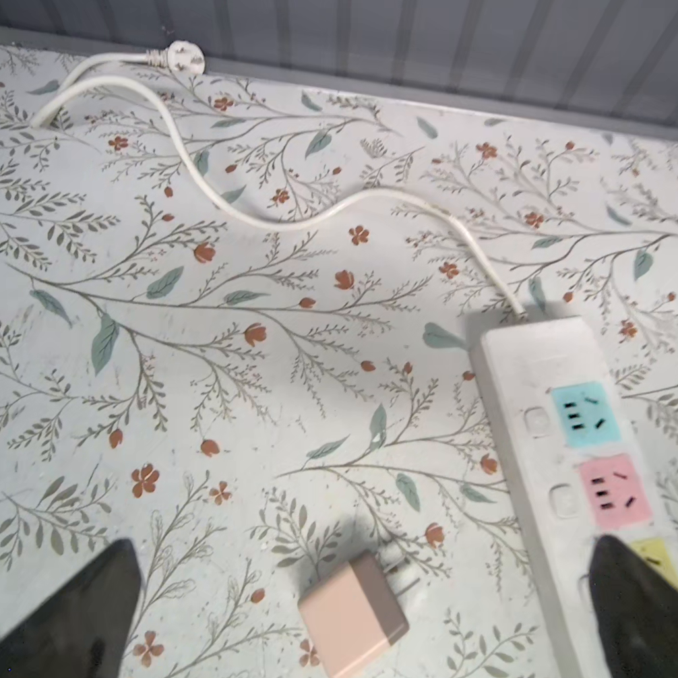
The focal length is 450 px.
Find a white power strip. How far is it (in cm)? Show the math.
Pixel: (580, 477)
Endpoints: (522, 528), (655, 488)
Size in the image = √((655 − 522)² + (528 − 488)²) = 139 px
True size ≈ 8.0 cm
Depth = focal length × true size / size in the image = 450 × 8.0 / 139 = 25.9 cm
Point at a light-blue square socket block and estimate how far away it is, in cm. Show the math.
Pixel: (589, 426)
Endpoints: (559, 421), (611, 408)
Size in the image = √((611 − 559)² + (421 − 408)²) = 54 px
True size ≈ 3.5 cm
Depth = focal length × true size / size in the image = 450 × 3.5 / 54 = 29.2 cm
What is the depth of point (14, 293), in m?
0.31
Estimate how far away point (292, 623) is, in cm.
24.4
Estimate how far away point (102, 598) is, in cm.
8.2
